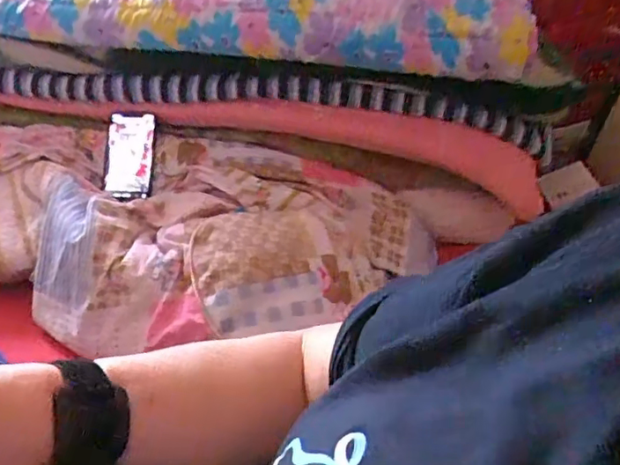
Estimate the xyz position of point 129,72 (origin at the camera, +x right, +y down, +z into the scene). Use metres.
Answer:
(-0.247, -0.218, 0.744)

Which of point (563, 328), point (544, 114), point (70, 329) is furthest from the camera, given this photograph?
point (544, 114)

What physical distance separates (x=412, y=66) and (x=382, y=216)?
220 millimetres

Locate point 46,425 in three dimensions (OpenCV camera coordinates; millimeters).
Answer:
(-123, 90, 254)

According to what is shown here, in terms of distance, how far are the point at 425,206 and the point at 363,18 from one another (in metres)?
0.285

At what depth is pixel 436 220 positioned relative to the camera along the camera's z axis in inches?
31.71

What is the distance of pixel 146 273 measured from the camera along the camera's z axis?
2.104 feet

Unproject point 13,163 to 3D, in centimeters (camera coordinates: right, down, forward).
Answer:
(-39.3, -9.2, 72.4)

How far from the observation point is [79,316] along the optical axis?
2.127 feet

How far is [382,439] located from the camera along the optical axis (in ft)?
0.706

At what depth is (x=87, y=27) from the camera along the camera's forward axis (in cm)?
70.2

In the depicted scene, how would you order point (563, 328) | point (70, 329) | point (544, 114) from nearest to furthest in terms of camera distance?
1. point (563, 328)
2. point (70, 329)
3. point (544, 114)

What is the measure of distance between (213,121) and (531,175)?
1.516ft

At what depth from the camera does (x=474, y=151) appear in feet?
2.526

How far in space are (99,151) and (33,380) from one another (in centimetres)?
61.5

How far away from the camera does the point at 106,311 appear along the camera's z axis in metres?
0.640

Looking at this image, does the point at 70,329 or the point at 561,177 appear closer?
the point at 70,329

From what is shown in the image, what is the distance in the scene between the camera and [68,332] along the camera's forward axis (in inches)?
25.87

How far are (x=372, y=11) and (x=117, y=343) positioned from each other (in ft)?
1.628

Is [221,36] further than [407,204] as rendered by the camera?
No

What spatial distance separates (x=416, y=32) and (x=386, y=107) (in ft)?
0.379

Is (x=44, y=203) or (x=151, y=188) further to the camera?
(x=151, y=188)

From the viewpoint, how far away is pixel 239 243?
0.642m
